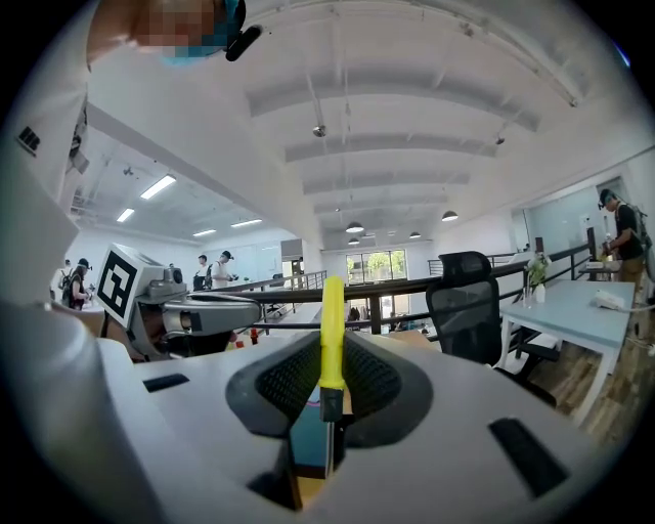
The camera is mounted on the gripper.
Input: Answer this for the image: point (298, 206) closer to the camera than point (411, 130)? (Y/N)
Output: N.
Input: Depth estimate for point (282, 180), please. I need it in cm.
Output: 319 centimeters.
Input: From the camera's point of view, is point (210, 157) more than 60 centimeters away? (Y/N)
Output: Y.
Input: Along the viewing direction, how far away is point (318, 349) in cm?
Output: 10 centimeters.
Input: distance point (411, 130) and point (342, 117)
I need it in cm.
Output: 154 centimeters.
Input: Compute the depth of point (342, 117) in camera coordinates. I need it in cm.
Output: 220 centimeters.
